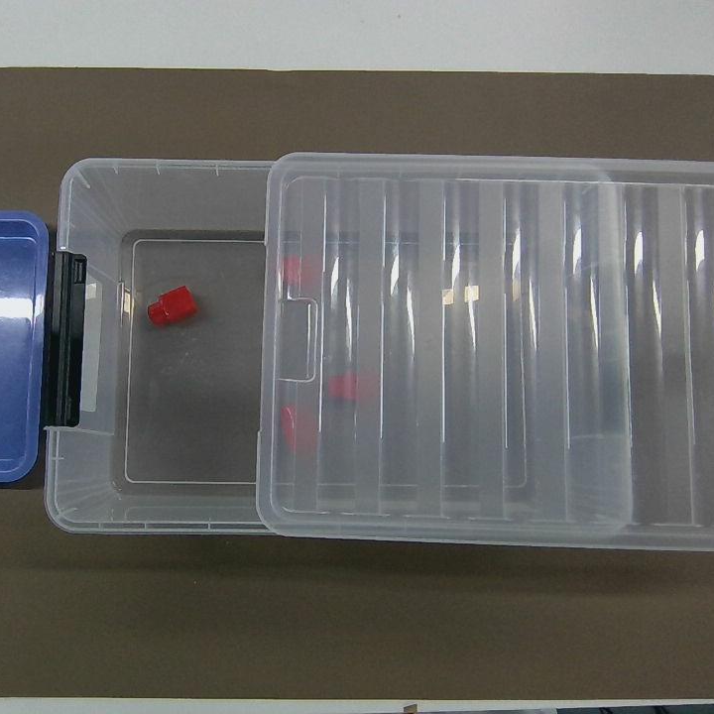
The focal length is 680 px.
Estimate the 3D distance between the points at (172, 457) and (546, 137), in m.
0.638
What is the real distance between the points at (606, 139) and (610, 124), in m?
0.021
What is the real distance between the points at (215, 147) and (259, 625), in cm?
60.5
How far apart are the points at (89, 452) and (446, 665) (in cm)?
50.3
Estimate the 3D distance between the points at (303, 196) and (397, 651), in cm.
54.5
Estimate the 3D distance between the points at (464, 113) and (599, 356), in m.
0.391
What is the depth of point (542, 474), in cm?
66.3
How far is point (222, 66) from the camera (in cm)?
90.0
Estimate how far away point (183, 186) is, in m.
0.882
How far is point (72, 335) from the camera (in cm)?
69.3
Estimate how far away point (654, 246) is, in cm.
69.8
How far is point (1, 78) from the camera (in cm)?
89.2
